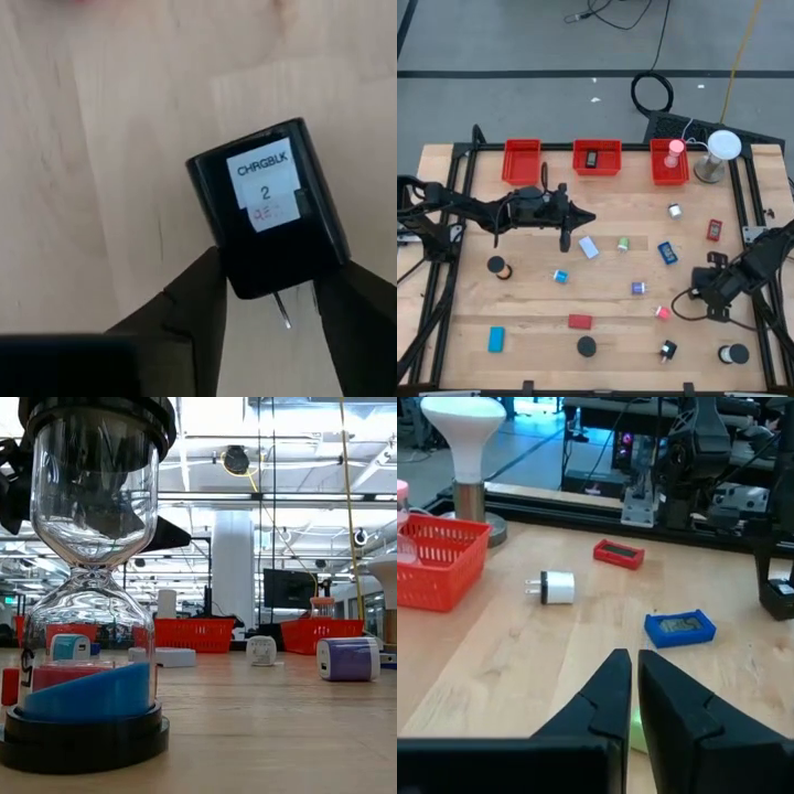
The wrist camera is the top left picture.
How far back from the lens is the metal prong at [284, 311]? Tell me briefly.
Maybe 12.2 cm.
Tell me how far into the scene the black charger at [268, 203] sits, measured from the camera. Tell me briefly.
The camera is 8.5 cm from the black charger at [268, 203].
From the viewpoint of this shot, is the spot at pixel [16, 290] under 8 cm away?
nope
